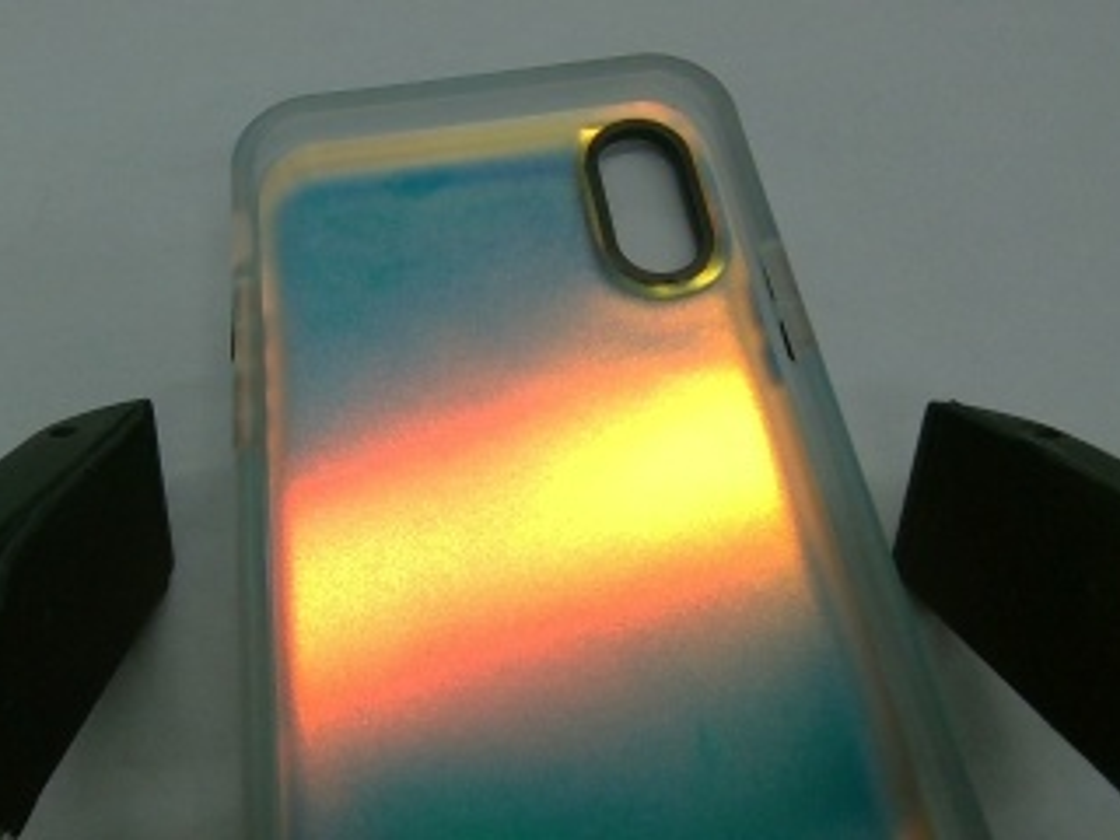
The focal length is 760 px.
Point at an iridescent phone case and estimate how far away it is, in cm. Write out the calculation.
Position in the image: (551, 474)
Endpoints: (238, 459), (850, 445)
Size in pixels = sqrt((850 - 238)^2 + (459 - 445)^2) = 612 px
Real size ≈ 8.2 cm
Depth = focal length * real size / size in pixels = 760 * 8.2 / 612 = 10.2 cm
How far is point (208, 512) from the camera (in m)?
0.10
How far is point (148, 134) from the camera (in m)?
0.13
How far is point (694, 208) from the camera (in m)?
0.12
